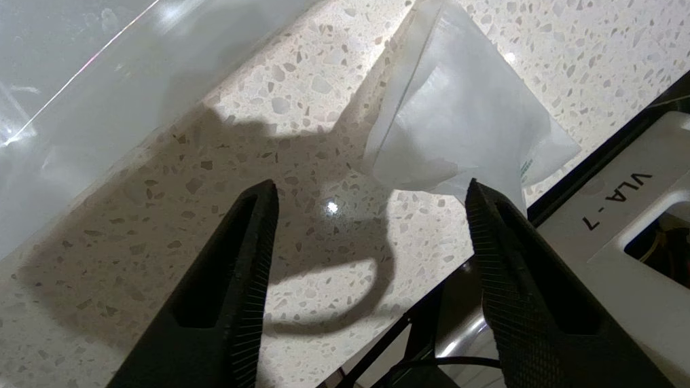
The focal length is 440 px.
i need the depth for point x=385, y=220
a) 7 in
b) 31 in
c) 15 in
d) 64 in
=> a
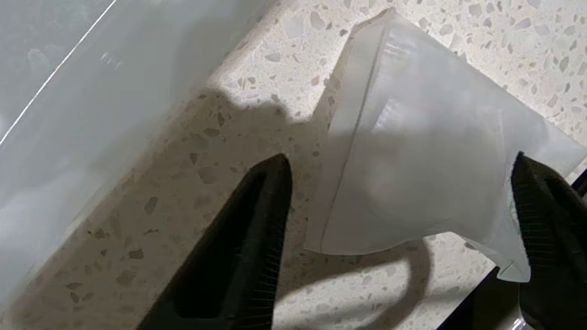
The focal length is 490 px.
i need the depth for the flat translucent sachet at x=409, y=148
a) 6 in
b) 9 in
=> a
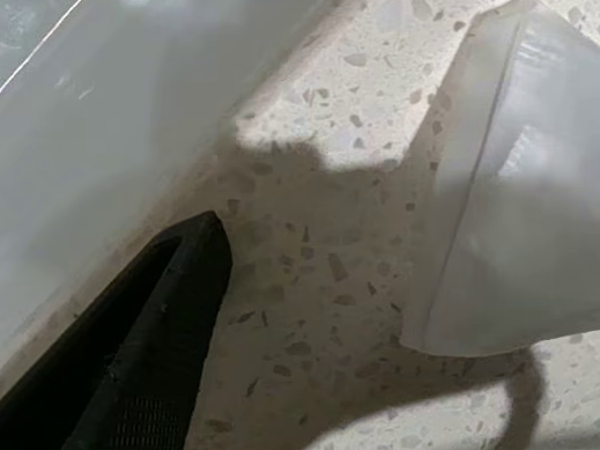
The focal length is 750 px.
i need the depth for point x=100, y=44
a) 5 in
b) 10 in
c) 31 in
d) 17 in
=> b
